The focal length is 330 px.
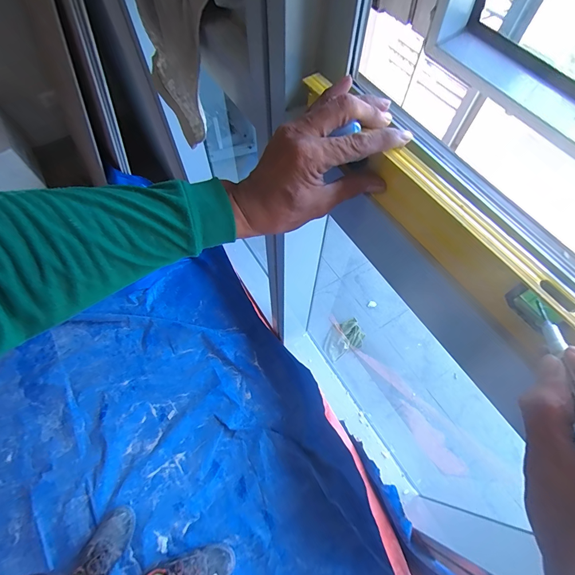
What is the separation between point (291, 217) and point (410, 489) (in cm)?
111.3

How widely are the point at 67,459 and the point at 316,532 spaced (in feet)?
2.945

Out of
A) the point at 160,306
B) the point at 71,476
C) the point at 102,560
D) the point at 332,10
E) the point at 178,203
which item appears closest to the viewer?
the point at 178,203

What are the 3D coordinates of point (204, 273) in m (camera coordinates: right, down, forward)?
(-0.378, -0.064, 1.499)

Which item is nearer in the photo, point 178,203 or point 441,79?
point 178,203

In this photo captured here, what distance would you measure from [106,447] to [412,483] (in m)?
1.057

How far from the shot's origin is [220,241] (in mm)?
314

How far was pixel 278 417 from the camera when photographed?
123.1 centimetres

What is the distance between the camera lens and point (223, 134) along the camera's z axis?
5.301ft

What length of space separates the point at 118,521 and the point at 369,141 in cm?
130.4

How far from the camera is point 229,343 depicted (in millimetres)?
1333

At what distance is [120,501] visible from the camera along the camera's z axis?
1.091m

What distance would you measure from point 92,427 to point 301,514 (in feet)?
2.639

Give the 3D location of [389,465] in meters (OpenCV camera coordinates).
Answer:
(0.340, 0.591, 1.093)

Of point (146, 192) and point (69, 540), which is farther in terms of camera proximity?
point (69, 540)

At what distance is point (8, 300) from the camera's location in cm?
24.9

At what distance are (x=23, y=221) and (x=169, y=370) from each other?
1.160 metres

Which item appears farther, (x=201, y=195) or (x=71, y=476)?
(x=71, y=476)

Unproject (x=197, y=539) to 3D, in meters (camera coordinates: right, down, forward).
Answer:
(-0.291, 0.811, 1.059)

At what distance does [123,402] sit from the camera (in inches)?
49.04

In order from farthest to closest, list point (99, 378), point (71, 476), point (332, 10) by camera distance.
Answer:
point (99, 378) → point (71, 476) → point (332, 10)

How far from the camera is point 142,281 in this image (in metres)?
1.404

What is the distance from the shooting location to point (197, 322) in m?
1.453
